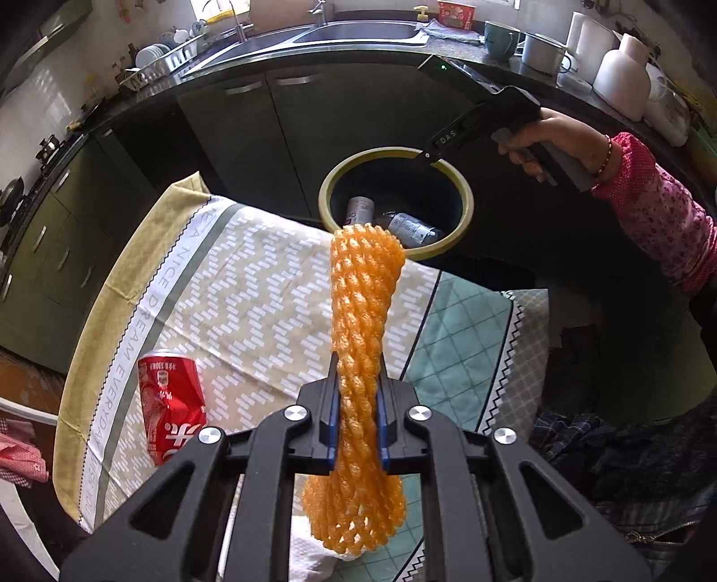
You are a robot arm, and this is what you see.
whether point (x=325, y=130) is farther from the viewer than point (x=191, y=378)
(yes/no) yes
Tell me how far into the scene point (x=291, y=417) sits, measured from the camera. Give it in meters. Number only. 0.075
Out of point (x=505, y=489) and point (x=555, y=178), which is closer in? point (x=505, y=489)
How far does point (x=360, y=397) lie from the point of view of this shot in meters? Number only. 0.093
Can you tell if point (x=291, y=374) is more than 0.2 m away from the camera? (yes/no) yes
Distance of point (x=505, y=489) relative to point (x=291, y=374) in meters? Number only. 0.224
